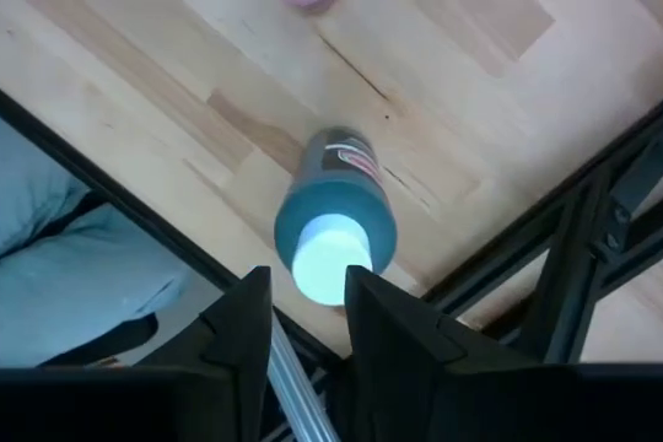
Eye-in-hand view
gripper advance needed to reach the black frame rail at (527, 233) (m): 0.149
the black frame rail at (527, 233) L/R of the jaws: right
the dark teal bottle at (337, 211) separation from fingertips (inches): 1.8
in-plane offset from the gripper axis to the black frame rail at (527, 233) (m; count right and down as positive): 0.155, 0.047
